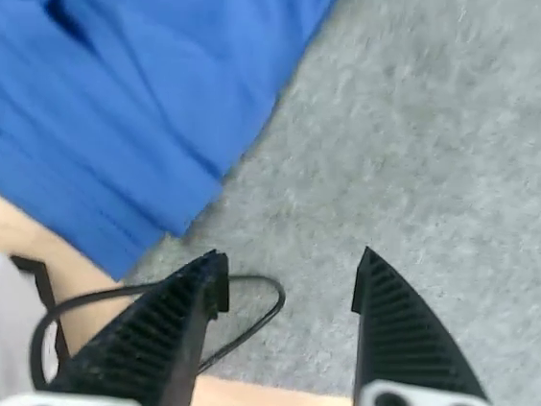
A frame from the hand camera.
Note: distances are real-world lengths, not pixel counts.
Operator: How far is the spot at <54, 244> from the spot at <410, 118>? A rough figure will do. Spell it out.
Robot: eighteen centimetres
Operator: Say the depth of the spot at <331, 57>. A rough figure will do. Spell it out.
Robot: twenty centimetres
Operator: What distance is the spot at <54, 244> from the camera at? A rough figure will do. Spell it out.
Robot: nineteen centimetres
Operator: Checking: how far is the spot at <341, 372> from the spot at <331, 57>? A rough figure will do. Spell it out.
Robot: eighteen centimetres
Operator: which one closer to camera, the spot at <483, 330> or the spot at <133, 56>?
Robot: the spot at <133, 56>
